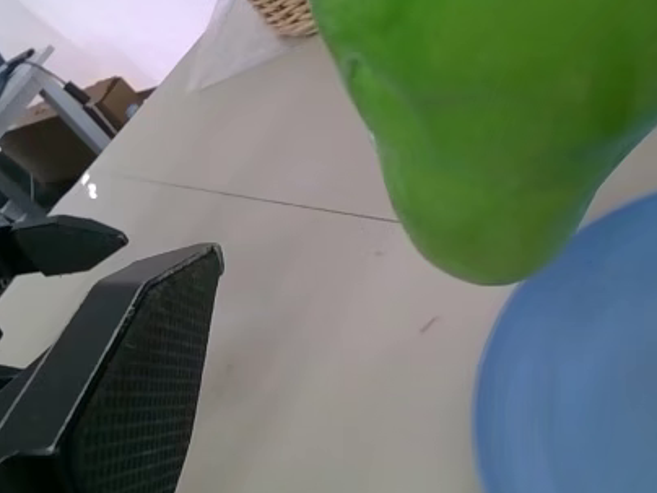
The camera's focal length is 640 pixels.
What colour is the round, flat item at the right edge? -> It is blue.
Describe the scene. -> A smooth, rounded green object that looks like a fruit or vegetable is close to the camera, above a pale surface and partly over a round blue item. Dark gripper fingers with a textured pad reach in from the left. Part of a woven basket, some cardboard boxes and a metal frame can be seen in the background.
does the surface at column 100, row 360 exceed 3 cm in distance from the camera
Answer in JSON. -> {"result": true}
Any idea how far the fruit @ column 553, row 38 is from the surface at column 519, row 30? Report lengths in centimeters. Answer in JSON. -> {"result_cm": 0.4}
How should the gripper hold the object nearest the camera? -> Gently, around its rounded sides.
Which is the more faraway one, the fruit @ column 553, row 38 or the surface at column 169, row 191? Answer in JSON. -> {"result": "surface at column 169, row 191"}
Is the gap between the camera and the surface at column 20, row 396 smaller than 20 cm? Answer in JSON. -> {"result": true}
